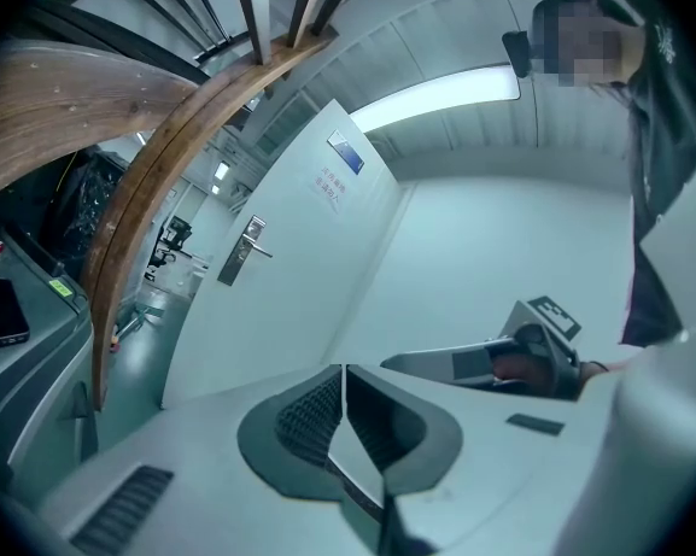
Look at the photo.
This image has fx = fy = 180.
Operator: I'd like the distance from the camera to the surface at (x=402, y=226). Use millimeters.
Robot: About 1320 millimeters.
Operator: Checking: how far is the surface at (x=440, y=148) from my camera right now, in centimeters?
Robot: About 138.3 centimeters.
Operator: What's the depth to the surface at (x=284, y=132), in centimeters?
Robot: About 198.4 centimeters.
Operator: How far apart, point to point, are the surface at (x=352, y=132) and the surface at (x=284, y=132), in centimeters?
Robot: About 171.6 centimeters.
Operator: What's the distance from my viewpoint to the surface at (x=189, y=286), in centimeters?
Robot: About 298.7 centimeters.
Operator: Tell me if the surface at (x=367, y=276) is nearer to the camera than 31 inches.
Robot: No.
